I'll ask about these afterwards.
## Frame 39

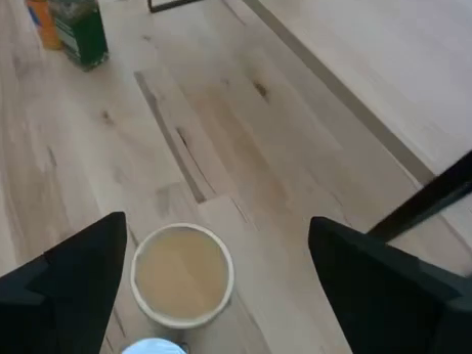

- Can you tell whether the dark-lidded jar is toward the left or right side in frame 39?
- left
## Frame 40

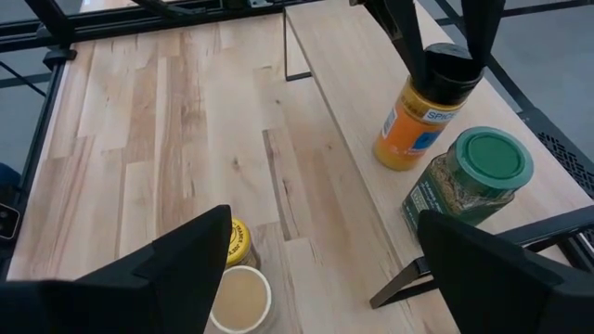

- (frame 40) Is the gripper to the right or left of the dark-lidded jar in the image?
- left
